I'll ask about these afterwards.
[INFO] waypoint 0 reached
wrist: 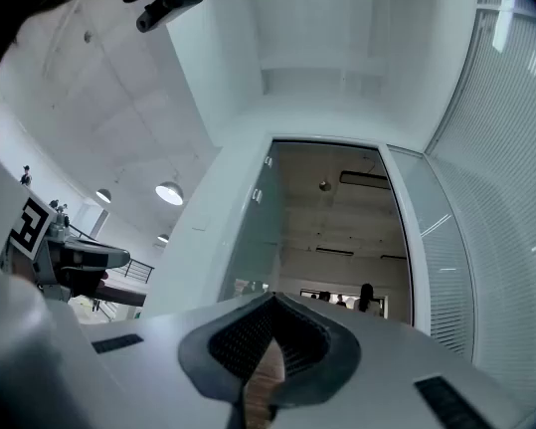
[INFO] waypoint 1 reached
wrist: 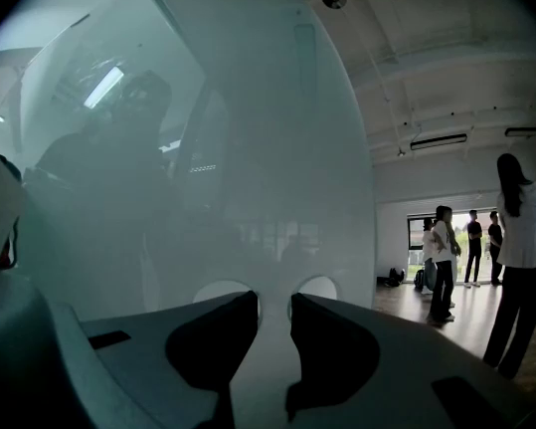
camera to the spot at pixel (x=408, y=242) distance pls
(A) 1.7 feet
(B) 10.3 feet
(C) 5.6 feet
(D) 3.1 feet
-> (B)
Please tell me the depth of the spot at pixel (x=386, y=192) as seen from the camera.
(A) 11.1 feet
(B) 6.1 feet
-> (A)
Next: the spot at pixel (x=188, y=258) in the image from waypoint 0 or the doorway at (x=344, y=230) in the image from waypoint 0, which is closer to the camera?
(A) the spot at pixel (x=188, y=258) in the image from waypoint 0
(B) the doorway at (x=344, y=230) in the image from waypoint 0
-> (A)
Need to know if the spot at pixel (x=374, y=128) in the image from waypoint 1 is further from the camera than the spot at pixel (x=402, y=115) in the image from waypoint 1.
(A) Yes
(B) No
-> (A)
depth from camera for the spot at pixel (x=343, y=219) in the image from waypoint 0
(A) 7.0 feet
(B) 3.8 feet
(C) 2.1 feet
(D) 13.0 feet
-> (D)
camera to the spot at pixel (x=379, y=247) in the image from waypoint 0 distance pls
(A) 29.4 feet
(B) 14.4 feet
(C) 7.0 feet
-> (B)
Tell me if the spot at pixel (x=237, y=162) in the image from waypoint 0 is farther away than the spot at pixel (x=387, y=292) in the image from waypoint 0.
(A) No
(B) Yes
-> (A)
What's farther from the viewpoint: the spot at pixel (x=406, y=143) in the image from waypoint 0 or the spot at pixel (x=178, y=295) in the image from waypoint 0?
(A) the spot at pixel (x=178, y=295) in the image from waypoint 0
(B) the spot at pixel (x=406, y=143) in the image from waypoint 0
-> (B)
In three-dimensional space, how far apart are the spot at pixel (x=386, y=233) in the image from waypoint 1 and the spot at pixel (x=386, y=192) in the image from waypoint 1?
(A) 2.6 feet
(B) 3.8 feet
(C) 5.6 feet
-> (B)
